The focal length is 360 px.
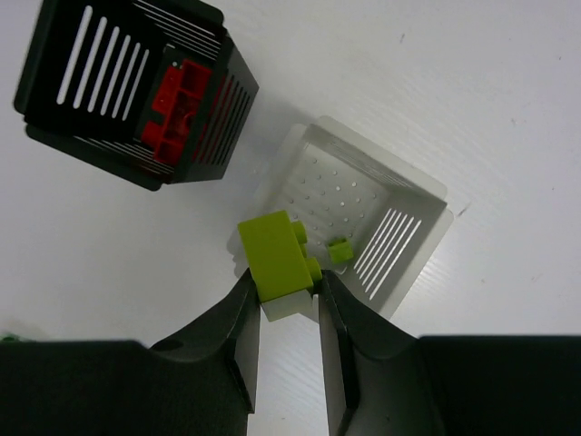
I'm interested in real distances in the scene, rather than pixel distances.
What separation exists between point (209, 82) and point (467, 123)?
0.195 meters

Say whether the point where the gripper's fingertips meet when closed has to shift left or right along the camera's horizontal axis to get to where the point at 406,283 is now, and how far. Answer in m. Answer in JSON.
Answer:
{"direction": "right", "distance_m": 0.056}

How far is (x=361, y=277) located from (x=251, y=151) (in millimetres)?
123

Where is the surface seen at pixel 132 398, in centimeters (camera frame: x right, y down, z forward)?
(-1.7, 1.8, 3.6)

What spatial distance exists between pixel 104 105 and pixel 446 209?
0.687ft

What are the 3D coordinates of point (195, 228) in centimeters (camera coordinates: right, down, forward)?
(-7.9, 0.5, 27.8)

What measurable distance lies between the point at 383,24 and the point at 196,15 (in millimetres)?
153

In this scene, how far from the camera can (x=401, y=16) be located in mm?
253

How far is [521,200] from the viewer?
0.270 m

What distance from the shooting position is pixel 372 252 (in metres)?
0.239

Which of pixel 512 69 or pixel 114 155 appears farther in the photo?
pixel 512 69

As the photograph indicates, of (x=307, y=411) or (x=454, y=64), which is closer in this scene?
(x=454, y=64)

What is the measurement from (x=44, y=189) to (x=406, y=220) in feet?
0.891

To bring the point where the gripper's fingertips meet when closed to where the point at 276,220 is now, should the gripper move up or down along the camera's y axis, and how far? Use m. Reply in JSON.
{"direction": "up", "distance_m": 0.022}

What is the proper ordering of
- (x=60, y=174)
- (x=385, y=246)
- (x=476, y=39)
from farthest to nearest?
1. (x=60, y=174)
2. (x=476, y=39)
3. (x=385, y=246)

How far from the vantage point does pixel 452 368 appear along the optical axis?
0.033 meters

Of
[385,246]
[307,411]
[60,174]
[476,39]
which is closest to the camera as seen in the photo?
[385,246]

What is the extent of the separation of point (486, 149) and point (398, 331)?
0.234 m

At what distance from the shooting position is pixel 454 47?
255 mm

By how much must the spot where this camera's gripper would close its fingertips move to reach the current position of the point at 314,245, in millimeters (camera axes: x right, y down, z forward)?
(16, -4, 126)

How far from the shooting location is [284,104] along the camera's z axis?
0.263 m

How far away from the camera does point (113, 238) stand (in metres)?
0.281

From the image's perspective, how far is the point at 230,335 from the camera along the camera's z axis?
79mm

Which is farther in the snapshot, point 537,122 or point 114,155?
point 537,122

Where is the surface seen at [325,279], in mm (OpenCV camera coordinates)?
(10, 20, 126)

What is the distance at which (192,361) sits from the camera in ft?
0.149

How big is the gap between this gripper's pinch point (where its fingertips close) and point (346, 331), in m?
0.069
